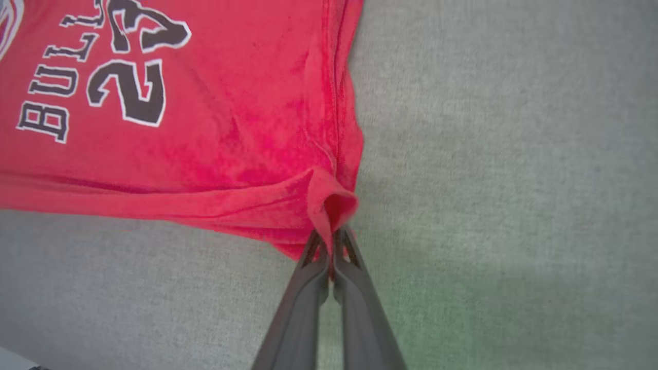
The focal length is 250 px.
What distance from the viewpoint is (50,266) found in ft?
0.566

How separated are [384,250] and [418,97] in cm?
8.8

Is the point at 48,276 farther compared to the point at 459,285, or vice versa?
the point at 48,276

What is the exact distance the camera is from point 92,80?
7.11 inches

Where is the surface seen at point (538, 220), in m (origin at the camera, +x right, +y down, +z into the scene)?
(0.104, 0.018, 0.122)

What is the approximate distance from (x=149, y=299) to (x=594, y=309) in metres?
0.239

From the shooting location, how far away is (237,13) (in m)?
0.169

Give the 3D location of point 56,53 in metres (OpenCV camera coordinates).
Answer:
(-0.220, -0.106, 0.193)

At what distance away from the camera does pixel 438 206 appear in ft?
0.432

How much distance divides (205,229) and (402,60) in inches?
6.16

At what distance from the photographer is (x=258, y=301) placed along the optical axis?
0.140 m

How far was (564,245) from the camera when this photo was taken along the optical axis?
11.8 centimetres

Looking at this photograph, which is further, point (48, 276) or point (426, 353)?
point (48, 276)

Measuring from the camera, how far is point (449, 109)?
0.141 meters

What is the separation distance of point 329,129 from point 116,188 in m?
0.145

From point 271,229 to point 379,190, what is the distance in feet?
0.206

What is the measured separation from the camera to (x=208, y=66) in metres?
0.165

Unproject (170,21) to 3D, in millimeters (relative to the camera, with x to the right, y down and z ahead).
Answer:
(-111, -115, 175)

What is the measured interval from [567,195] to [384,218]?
9.1 cm

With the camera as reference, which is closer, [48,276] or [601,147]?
[601,147]

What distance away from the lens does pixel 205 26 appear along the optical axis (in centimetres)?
17.1
